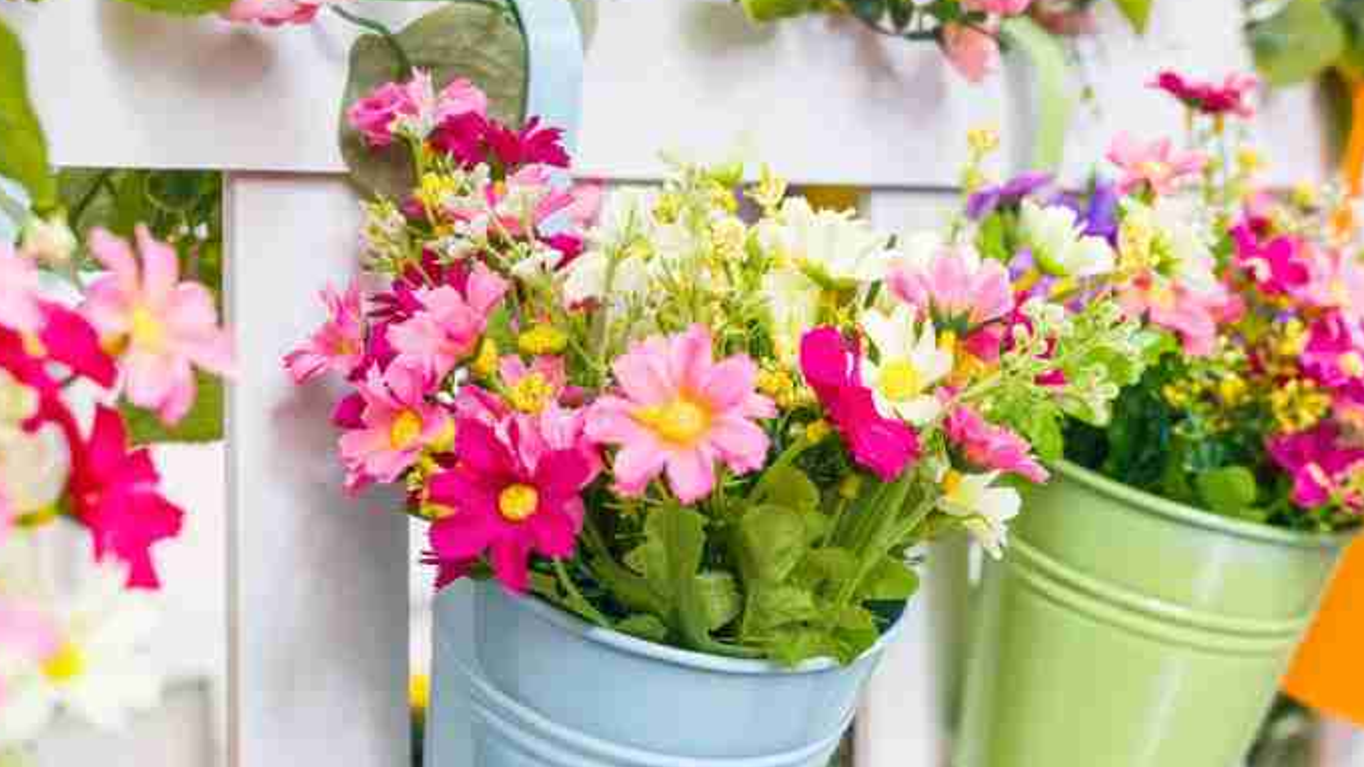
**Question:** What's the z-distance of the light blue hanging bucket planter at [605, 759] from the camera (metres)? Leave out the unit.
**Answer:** 0.703

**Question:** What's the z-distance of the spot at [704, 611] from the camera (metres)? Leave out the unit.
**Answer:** 0.685

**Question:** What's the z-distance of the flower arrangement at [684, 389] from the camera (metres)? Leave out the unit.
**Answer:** 0.634

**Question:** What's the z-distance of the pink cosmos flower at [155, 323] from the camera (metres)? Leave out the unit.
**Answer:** 0.584

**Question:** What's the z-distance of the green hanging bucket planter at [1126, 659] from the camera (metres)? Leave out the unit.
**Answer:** 0.848

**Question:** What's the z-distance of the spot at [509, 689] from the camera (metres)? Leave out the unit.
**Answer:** 0.709

